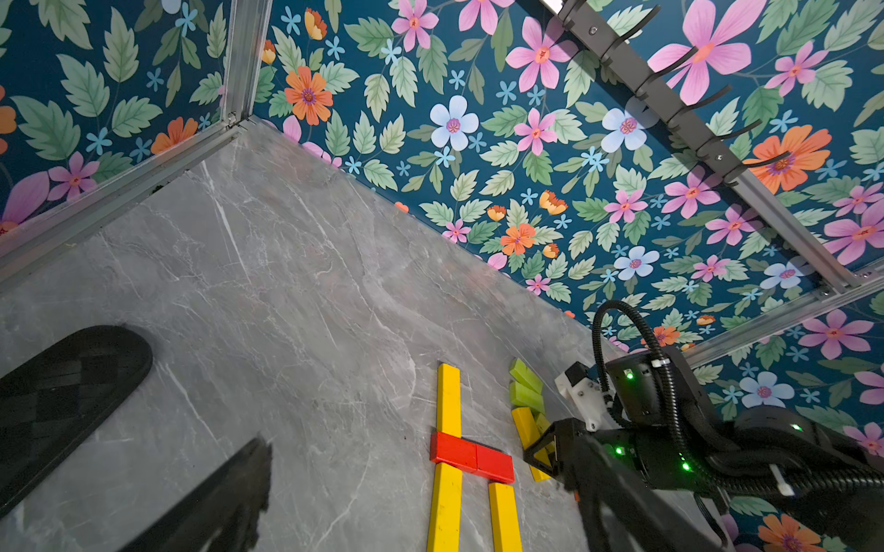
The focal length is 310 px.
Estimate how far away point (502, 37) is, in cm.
46.3
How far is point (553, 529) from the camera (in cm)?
39.8
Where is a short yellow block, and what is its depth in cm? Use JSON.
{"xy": [449, 374], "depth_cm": 43.2}
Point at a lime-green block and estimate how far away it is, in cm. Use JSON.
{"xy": [520, 372], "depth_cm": 50.8}
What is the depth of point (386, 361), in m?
0.406
